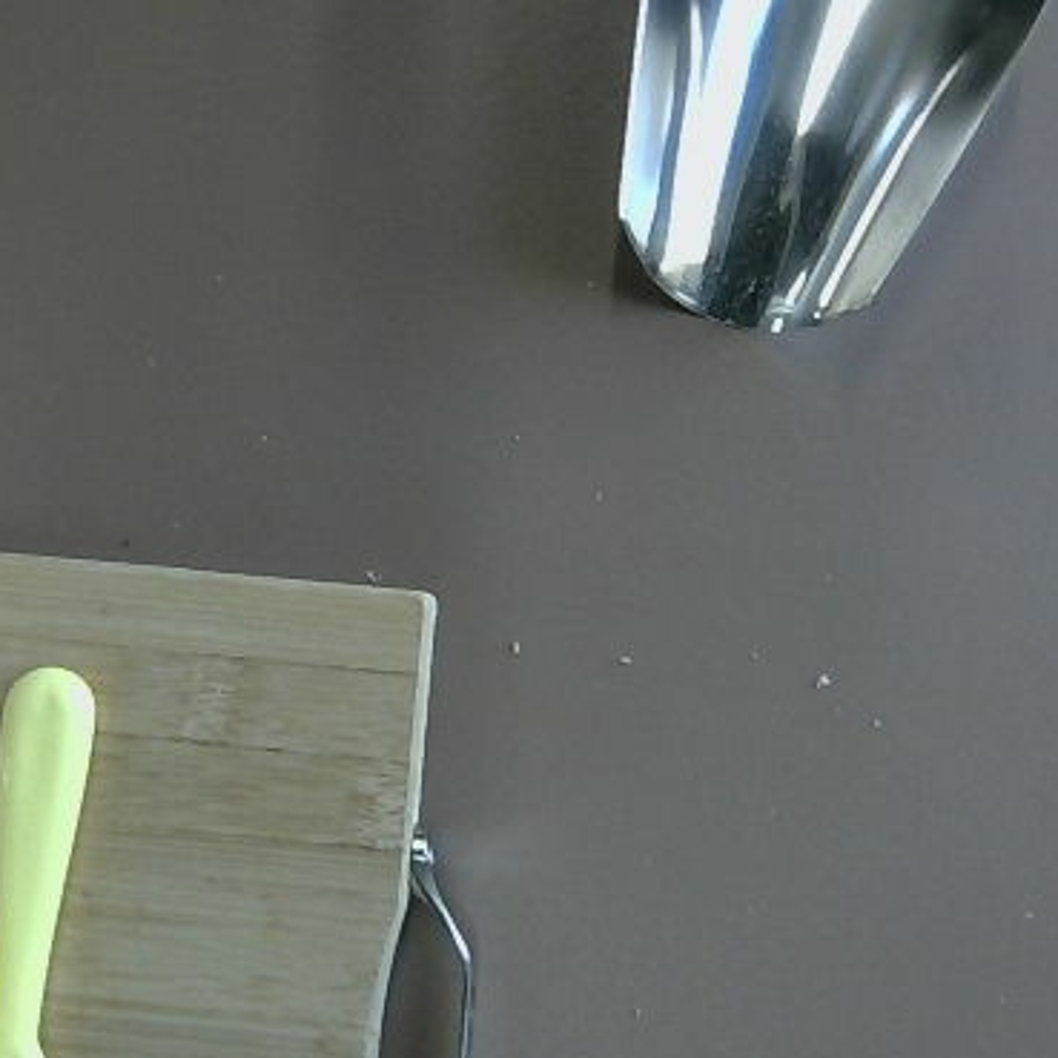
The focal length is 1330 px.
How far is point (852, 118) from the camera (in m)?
0.331
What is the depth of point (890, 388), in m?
0.351
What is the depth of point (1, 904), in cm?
33.0
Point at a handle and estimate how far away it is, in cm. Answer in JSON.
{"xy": [44, 735], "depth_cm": 32.8}
